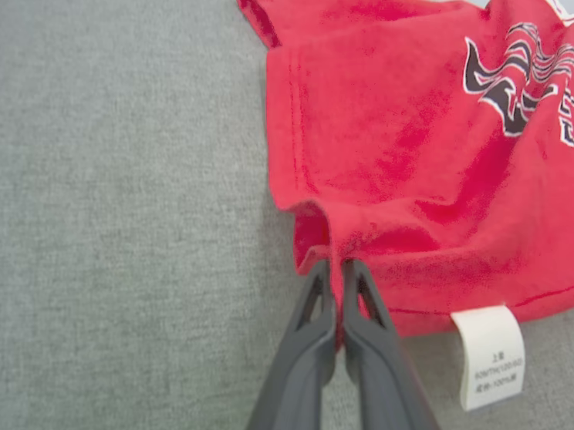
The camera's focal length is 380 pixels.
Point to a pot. This photo doesn't show any pot.
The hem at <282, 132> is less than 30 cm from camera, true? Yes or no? Yes.
